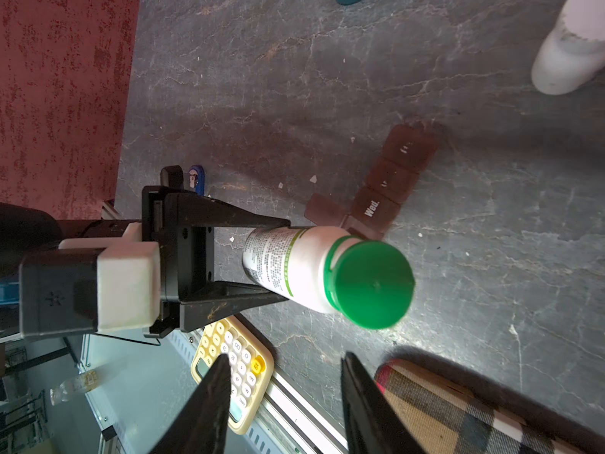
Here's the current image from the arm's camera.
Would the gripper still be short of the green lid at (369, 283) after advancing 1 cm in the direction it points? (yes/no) Yes.
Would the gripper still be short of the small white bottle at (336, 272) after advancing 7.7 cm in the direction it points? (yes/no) No.
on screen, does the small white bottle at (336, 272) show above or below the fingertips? Above.
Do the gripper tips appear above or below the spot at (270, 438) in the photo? Above.
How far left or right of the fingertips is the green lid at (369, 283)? Right: 3.9 cm.
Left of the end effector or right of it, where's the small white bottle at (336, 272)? Right.
